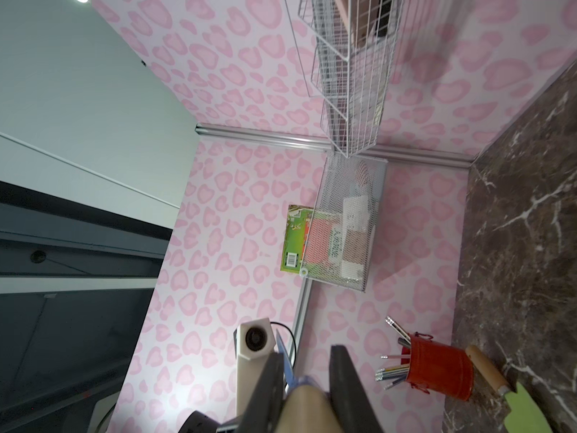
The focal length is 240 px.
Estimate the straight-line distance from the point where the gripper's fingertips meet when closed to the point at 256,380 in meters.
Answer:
0.17

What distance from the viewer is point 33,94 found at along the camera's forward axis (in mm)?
1279

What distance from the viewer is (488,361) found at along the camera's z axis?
38.0 centimetres

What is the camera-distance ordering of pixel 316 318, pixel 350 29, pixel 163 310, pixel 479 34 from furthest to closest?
pixel 163 310 → pixel 316 318 → pixel 479 34 → pixel 350 29

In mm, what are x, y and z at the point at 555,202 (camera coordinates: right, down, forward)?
(378, -19, 325)

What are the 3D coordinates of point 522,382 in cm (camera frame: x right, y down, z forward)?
(33.3, 22.0, 32.8)

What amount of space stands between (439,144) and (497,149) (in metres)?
0.17

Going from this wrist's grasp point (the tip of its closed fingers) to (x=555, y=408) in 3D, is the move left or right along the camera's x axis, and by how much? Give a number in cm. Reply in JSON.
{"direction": "right", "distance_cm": 31.1}

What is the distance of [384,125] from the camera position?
671 mm

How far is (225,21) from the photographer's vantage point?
1.646 feet

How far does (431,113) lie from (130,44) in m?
0.79

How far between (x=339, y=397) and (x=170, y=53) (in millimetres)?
788

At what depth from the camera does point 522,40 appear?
1.216ft

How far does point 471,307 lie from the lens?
505 mm

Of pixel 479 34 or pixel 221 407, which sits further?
pixel 221 407

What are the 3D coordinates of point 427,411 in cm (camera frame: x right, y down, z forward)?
(35.7, 46.3, 60.1)

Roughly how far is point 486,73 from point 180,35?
0.65 metres

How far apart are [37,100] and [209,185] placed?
1146mm

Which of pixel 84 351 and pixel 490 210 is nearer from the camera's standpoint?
pixel 490 210

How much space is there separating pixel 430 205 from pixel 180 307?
33.96 inches

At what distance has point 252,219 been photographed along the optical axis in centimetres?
84.0

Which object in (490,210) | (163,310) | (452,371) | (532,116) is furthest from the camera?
(163,310)

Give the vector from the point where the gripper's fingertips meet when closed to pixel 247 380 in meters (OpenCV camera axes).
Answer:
(-0.043, 0.092, 0.134)

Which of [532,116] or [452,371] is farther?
[452,371]

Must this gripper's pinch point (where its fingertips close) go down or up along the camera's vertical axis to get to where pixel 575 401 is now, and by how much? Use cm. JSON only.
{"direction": "down", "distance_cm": 13.6}

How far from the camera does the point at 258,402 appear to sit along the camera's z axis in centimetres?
6.9

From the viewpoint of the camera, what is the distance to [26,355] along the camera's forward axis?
1854 millimetres
